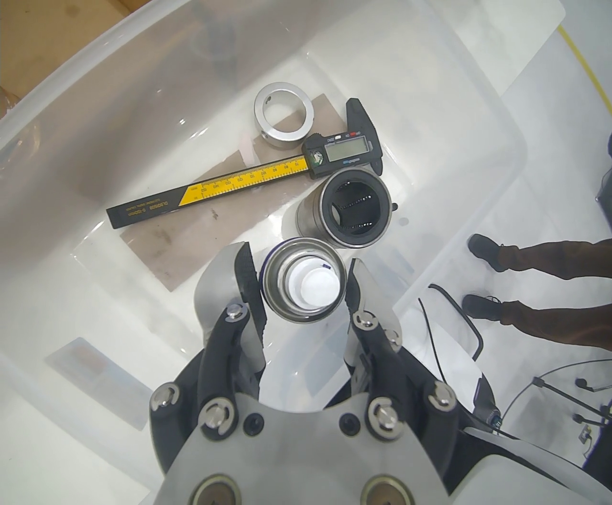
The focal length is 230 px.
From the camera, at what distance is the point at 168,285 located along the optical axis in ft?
0.61

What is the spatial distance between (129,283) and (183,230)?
60mm

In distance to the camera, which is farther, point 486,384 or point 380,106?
point 486,384

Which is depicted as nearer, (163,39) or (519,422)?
(163,39)

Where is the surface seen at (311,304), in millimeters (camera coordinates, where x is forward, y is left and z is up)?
(110, -5, -21)

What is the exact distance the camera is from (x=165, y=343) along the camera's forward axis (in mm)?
186

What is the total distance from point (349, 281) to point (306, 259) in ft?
0.09

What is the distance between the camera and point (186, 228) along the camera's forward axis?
0.613 feet

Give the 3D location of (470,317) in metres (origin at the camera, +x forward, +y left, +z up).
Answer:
(1.067, -0.812, -0.267)

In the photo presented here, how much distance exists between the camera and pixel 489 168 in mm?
159

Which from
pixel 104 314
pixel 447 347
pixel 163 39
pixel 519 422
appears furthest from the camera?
pixel 519 422

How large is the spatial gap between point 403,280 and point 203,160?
0.593 ft

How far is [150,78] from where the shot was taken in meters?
0.12

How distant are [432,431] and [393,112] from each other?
10.40 inches

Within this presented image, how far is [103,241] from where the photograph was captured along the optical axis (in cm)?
17.4

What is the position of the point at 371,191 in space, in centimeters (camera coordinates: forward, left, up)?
(14.9, -4.6, 4.6)

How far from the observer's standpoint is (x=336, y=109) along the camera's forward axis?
0.21 m

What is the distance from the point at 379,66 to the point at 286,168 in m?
0.15

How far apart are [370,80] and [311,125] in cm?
9.5

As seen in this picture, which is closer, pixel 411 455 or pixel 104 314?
pixel 411 455

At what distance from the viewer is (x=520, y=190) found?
1.16 meters

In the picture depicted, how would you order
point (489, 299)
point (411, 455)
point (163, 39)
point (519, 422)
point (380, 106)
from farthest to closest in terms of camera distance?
point (519, 422) → point (489, 299) → point (380, 106) → point (163, 39) → point (411, 455)

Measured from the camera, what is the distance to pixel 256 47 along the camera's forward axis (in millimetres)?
158
